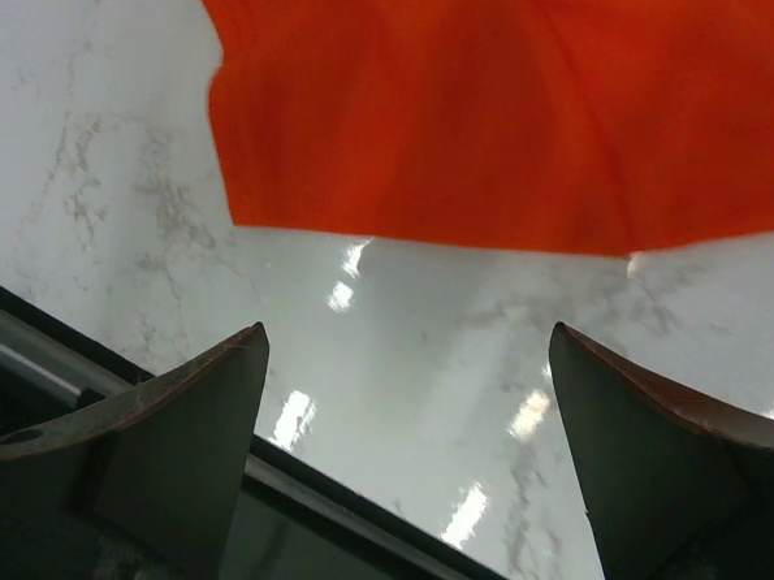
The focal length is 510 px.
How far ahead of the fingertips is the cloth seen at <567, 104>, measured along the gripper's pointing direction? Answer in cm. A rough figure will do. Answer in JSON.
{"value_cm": 5}
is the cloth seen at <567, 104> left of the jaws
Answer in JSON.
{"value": false}
